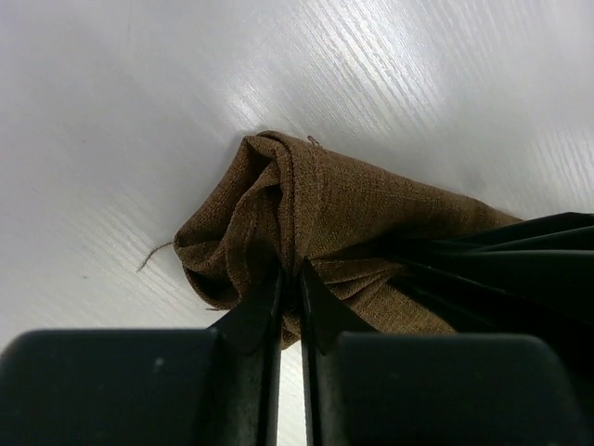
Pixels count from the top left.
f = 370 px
Question: Which way should the end effector shift to line up with the napkin @ (353, 204), left or right?
A) left B) right
Answer: B)

Question: How much more must the gripper move forward for its fingers to be level with the napkin @ (353, 204) in centimeters?
Answer: 1 cm

